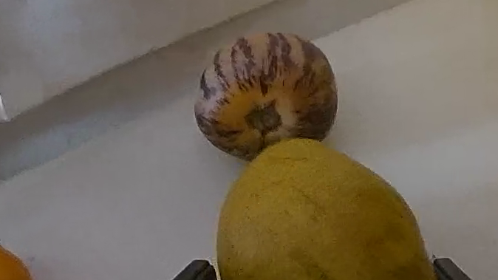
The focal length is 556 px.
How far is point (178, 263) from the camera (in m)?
0.181
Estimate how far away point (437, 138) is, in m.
0.212
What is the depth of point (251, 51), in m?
0.190
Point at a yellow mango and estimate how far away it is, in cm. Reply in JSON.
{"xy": [322, 252], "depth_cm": 11.1}
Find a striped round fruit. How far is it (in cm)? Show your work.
Position in the image: (267, 104)
Edges: (195, 113), (334, 73)
Size in the image = sqrt((334 - 195)^2 + (113 - 73)^2) = 145 px
Actual size: about 5.1 cm
Depth = focal length * actual size / size in the image = 556 * 5.1 / 145 = 19.6 cm
